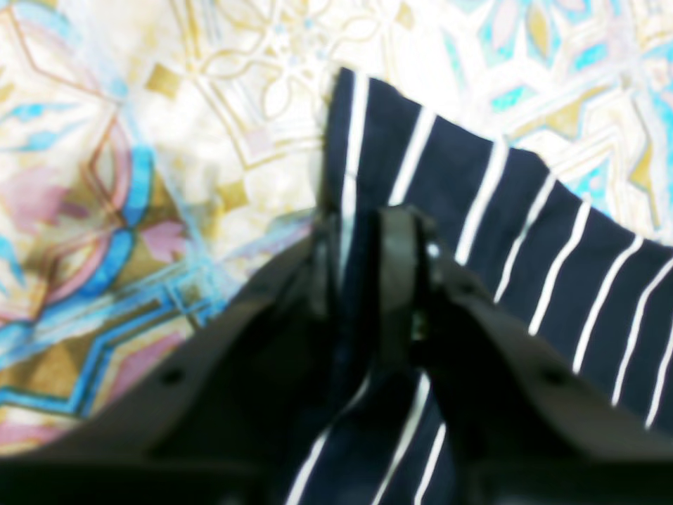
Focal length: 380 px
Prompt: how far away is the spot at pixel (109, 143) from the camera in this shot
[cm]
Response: 10.5 centimeters

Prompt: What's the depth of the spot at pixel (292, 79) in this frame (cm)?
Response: 11.2 centimeters

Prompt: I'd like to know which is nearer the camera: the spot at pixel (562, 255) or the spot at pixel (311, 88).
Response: The spot at pixel (311, 88)

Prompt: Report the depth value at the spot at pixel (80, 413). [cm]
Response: 10.8 centimeters

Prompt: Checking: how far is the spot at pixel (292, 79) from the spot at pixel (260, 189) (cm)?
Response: 3.3 centimeters

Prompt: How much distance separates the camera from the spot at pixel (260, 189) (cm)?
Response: 11.4 centimeters

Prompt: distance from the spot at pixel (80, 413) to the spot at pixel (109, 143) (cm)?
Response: 7.2 centimeters

